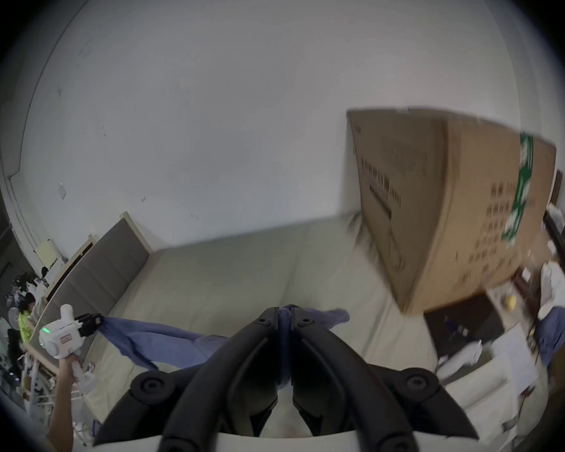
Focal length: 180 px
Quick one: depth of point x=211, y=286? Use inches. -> 27.9
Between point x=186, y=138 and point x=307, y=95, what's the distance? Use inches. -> 23.8
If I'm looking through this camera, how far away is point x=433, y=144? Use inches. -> 8.1
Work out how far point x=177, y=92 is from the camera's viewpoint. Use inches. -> 25.2
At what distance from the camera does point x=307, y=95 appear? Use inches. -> 25.4
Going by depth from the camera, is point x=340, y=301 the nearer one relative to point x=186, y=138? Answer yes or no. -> Yes
